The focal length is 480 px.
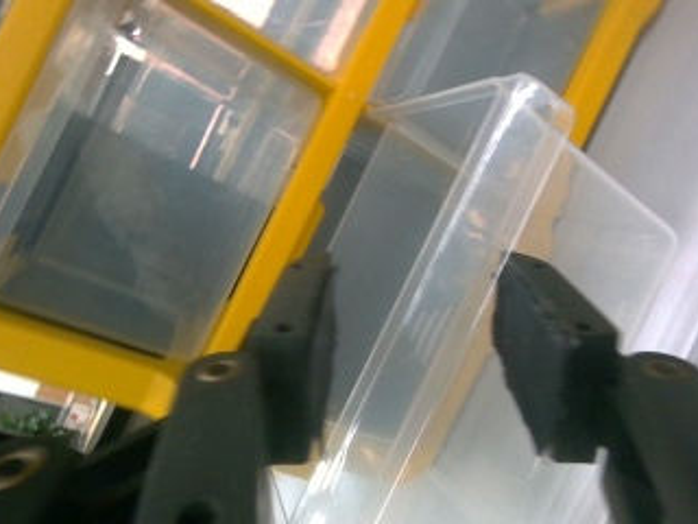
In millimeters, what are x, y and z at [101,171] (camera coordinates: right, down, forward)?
(-84, -31, 164)

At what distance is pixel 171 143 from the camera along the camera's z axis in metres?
0.169

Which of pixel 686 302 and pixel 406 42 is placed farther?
pixel 406 42

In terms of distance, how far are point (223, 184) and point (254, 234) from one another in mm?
22

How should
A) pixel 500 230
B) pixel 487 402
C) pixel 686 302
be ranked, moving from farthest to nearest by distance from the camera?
1. pixel 487 402
2. pixel 686 302
3. pixel 500 230

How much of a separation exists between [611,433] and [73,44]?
17.5 centimetres

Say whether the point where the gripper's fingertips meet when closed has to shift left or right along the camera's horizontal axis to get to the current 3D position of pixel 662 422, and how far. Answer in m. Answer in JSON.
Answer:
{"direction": "right", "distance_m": 0.024}

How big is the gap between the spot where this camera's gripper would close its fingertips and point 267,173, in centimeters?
9.1

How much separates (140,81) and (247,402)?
0.455ft

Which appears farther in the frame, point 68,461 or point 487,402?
point 487,402

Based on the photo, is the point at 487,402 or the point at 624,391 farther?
the point at 487,402

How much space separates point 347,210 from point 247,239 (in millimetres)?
40

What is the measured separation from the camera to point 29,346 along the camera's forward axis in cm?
15.6

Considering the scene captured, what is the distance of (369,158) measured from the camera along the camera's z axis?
18.3 centimetres

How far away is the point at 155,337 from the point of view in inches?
7.03

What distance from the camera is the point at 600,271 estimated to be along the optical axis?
7.30 inches

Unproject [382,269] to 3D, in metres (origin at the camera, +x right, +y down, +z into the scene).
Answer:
(0.014, 0.003, 0.197)

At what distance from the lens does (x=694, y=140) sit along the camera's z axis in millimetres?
174

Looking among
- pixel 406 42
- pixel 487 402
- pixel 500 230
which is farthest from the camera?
pixel 487 402

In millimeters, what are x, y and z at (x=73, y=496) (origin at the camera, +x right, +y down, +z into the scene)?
(-33, 28, 57)

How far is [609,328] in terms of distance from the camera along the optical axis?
0.231ft

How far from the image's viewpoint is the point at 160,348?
17.9 centimetres

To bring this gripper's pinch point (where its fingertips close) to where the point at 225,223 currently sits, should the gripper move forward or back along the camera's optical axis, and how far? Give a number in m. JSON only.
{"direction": "forward", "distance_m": 0.067}

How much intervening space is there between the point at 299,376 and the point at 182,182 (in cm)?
12.0

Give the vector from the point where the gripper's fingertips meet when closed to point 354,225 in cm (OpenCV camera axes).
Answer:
(-1.2, -2.2, 7.5)

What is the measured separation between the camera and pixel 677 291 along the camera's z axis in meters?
0.157

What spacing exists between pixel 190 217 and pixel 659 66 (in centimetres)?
20.9
